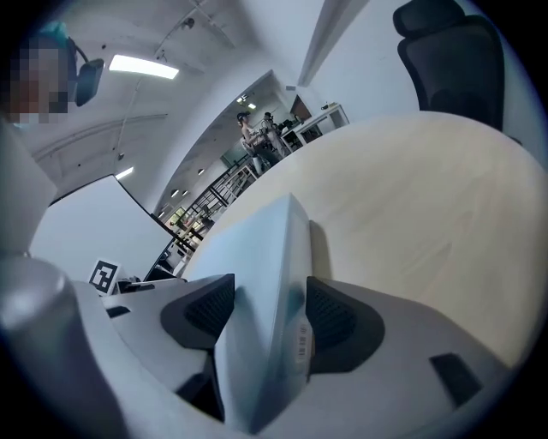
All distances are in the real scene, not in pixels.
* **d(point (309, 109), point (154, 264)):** 370.1cm.
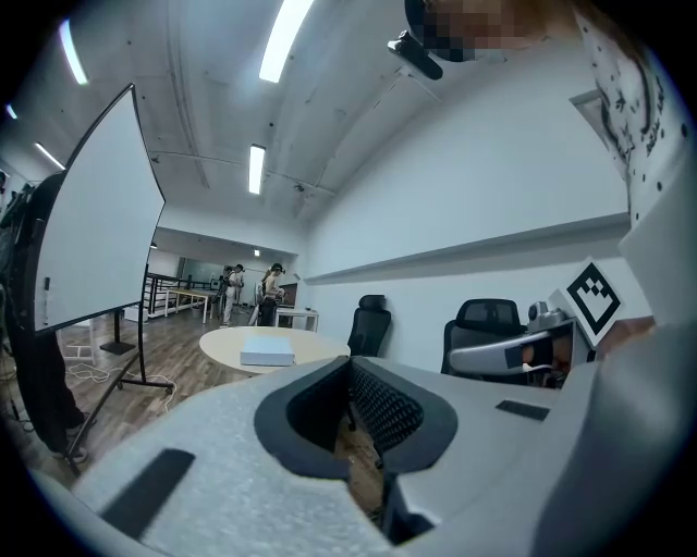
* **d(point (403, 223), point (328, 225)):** 193.0cm.
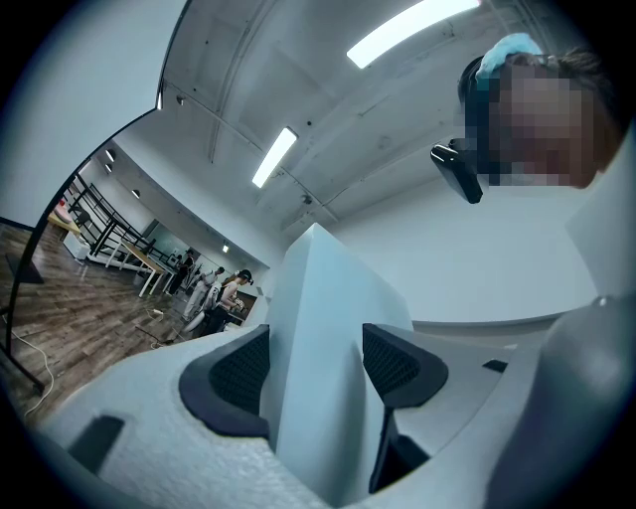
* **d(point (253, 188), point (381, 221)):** 296.9cm.
